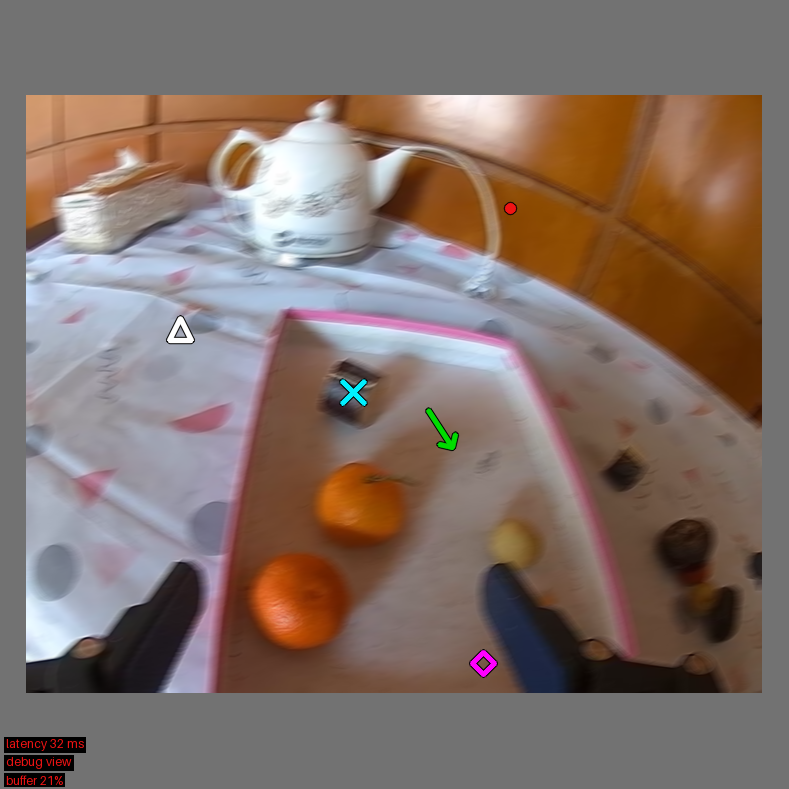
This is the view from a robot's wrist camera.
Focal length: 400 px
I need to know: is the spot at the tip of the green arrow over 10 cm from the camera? yes
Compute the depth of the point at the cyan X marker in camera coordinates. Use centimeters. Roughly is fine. 23
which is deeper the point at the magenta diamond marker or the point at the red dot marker point at the red dot marker
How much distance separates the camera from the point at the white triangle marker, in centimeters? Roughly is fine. 30
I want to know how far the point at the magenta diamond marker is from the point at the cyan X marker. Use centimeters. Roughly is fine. 16
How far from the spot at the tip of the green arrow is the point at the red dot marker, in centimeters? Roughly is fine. 39
